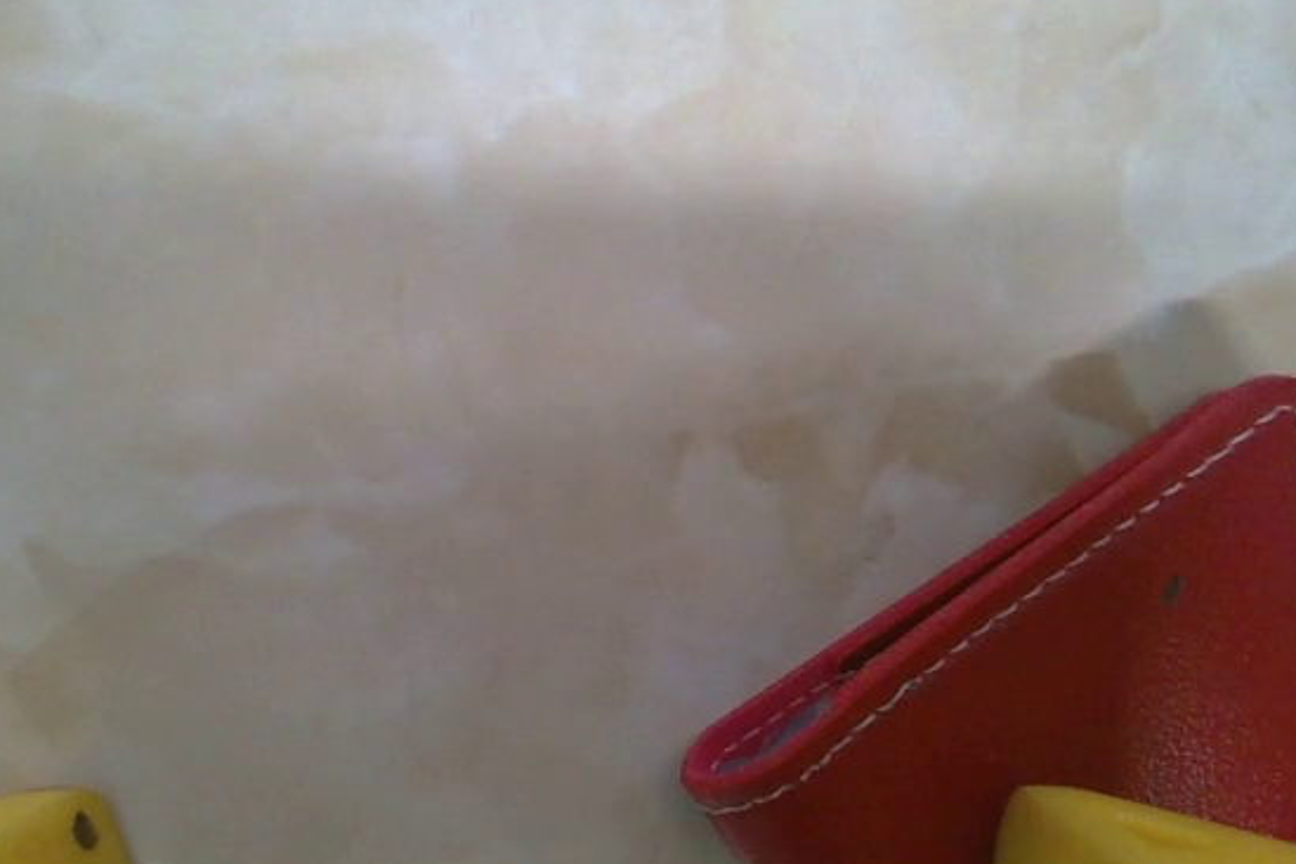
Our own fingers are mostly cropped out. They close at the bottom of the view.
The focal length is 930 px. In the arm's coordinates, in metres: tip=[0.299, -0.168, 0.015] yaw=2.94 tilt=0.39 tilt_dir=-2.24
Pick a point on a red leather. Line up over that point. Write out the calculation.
Red leather: at (1117, 648)
Spot straight below the gripper: (538, 807)
Error right in the picture ≈ 0.055 m
Error up in the picture ≈ 0.018 m
Picture right, in the arm's axes = (cos(yaw), sin(yaw)) = (cos(2.94), sin(2.94)) = (-0.980, 0.200)
Picture up, in the arm's axes = (-sin(yaw), cos(yaw)) = (-0.200, -0.980)
Move = error right × picture right + error up × picture up = 0.055 × (-0.980, 0.200) + 0.018 × (-0.200, -0.980) = (-0.057, -0.007) m
Goal = tip + move = (0.299, -0.168) + (-0.057, -0.007) = (0.242, -0.175) m
Distance to move = √((-0.057)² + (-0.007)²) = 0.057 m
Lined up already (within 0.02 m)? 0.057 ≥ 0.02, so no
